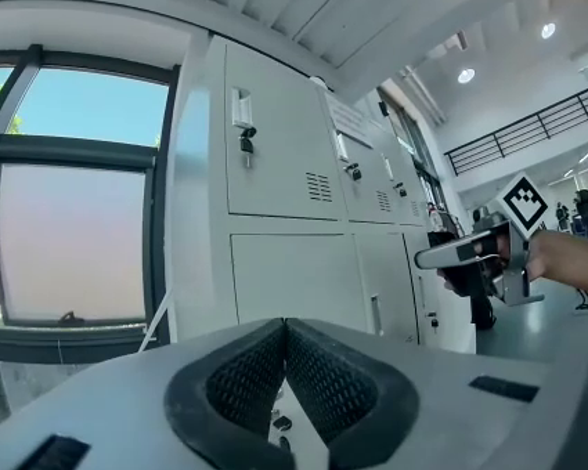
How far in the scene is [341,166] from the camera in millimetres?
521

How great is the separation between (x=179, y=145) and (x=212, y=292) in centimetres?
54.9

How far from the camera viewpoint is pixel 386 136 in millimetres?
839

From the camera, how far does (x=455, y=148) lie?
17.693ft

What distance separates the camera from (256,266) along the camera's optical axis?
1.019ft

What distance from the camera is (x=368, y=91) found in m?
1.614

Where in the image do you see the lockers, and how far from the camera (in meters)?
[284, 158], 0.397 meters

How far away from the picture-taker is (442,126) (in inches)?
219.71

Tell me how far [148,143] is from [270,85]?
2.913 feet

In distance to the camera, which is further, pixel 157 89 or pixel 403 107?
pixel 403 107

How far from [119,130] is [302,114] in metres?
1.038

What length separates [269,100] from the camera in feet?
1.340

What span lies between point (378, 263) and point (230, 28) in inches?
61.06

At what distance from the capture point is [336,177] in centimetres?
49.7

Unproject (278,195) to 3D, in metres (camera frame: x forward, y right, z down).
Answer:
(0.369, -0.027, -0.071)

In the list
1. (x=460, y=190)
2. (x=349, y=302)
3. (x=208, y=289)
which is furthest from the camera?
(x=460, y=190)

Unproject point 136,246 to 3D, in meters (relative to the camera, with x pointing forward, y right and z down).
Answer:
(0.857, -0.757, 0.068)

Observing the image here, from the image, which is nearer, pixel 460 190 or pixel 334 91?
pixel 334 91
